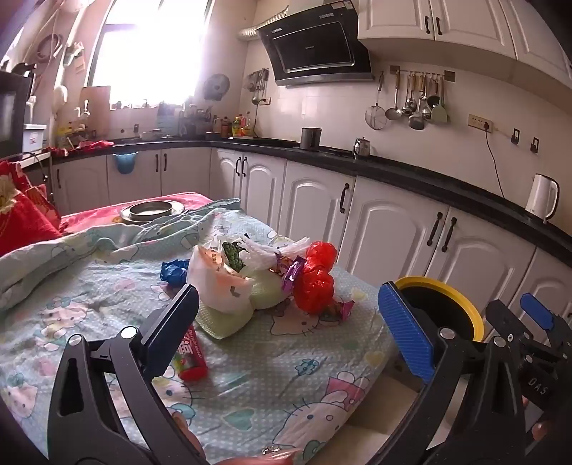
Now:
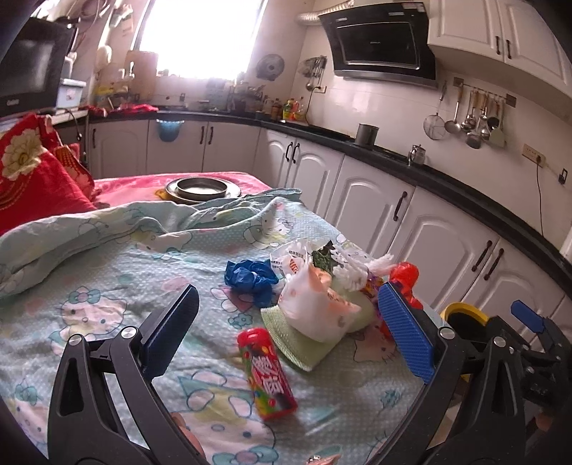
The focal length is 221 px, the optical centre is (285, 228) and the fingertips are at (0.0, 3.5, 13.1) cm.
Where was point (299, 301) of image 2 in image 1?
[196, 277]
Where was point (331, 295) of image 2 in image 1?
[229, 272]
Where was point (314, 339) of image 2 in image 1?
[218, 310]
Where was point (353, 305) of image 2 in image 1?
[249, 279]
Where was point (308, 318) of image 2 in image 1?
[204, 290]
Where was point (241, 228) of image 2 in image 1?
[178, 237]
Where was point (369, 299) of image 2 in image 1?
[280, 278]
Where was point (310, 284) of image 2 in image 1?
[202, 262]
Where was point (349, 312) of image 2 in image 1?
[243, 284]
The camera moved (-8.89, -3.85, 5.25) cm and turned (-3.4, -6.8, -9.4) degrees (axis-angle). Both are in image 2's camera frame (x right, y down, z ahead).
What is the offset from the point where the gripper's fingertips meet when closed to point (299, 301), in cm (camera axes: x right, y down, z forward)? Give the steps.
Match in image 1: (196, 277)
Lens distortion: too large to triangulate
Depth ≈ 18.5 cm
Right of the camera ≈ 1.2 cm
Down from the camera ≈ 6.4 cm
From the fingertips = (right, down, depth) - fingertips = (1.2, 6.4, 18.5) - (0.0, 3.5, 13.1) = (1.2, 2.9, 5.4) cm
Would closing now pinch that exact spot? no
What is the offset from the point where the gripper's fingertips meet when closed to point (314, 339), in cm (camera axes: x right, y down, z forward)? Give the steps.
Match in image 1: (218, 310)
Lens distortion: too large to triangulate
Depth ≈ 18.7 cm
Right of the camera ≈ 2.8 cm
Down from the camera ≈ 10.5 cm
From the fingertips = (right, down, depth) - fingertips = (2.8, 10.5, 18.7) - (0.0, 3.5, 13.1) = (2.8, 7.0, 5.6) cm
Would closing now pinch that exact spot? no
